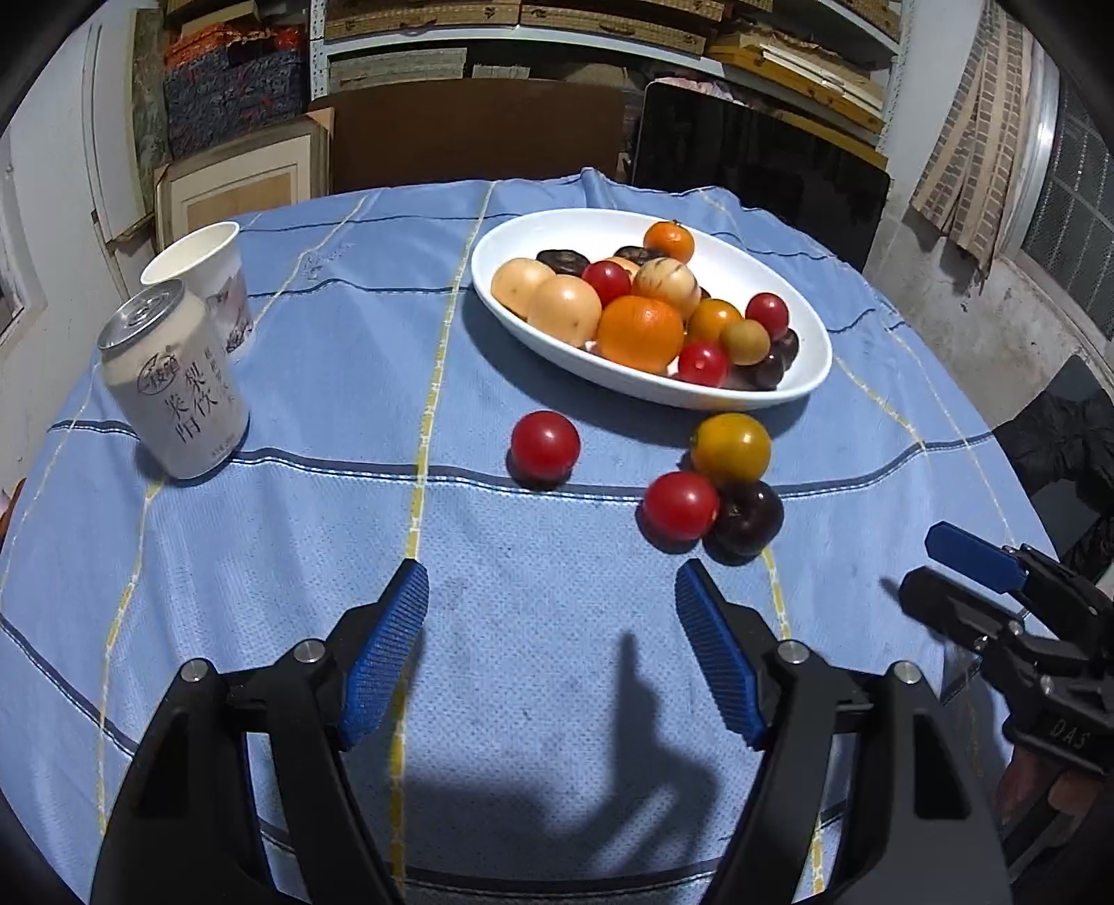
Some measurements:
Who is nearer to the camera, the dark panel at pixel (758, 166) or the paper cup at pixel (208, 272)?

The paper cup

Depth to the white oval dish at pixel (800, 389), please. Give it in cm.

Roughly 19.8 centimeters

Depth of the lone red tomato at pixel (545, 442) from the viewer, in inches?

Roughly 6.9 inches

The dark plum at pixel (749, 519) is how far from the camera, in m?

Roughly 0.160 meters

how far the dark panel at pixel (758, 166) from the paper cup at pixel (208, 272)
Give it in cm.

Roughly 136.5 centimeters

